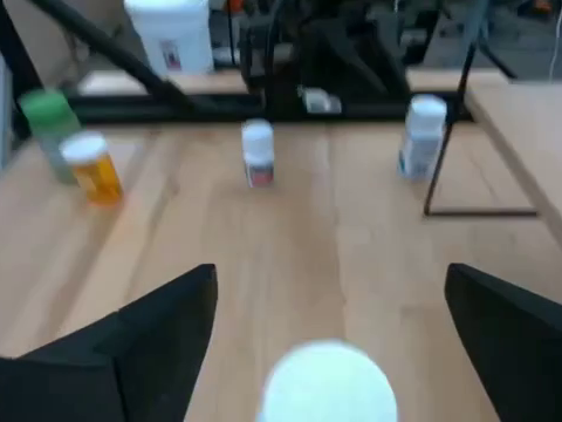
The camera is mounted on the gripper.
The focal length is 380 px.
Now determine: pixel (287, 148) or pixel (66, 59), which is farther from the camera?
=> pixel (66, 59)
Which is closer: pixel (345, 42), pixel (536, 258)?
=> pixel (345, 42)
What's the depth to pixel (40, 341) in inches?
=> 12.2
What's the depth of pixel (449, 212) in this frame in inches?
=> 15.7
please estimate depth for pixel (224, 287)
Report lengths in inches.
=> 13.4
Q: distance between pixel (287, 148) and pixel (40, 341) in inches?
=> 13.2
